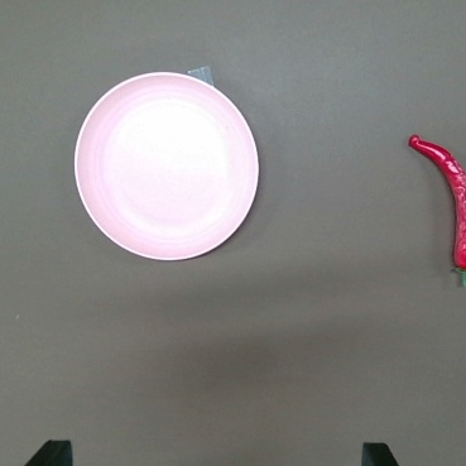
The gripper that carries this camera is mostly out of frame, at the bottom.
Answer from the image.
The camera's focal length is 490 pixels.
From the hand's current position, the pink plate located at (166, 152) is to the left.
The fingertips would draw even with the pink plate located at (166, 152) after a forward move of 38.4 cm.
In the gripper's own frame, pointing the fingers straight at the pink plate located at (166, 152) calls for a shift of 8.2 cm to the left and 15.6 cm up.
